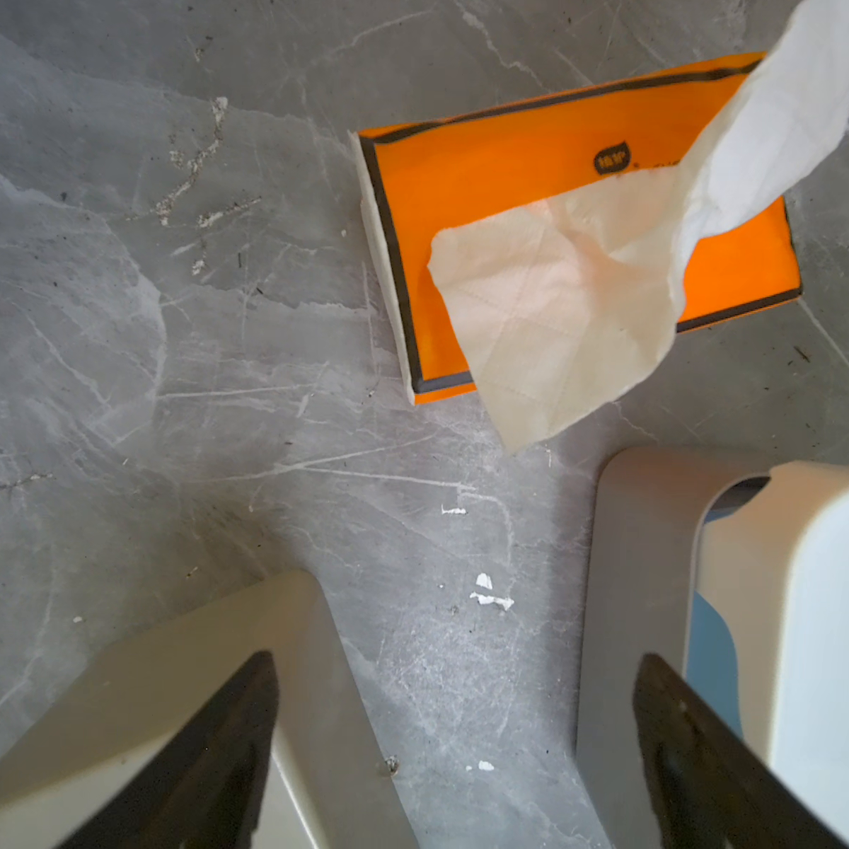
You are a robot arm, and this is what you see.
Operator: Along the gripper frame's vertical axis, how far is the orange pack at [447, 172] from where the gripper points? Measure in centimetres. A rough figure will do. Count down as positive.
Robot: -8
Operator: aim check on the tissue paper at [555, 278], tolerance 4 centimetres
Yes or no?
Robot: No.
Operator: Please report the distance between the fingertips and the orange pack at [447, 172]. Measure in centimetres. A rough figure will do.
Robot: 14
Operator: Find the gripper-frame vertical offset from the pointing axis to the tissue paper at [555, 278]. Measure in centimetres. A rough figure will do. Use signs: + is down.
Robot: -6
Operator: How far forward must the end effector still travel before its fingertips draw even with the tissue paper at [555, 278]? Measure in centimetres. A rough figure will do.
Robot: 8
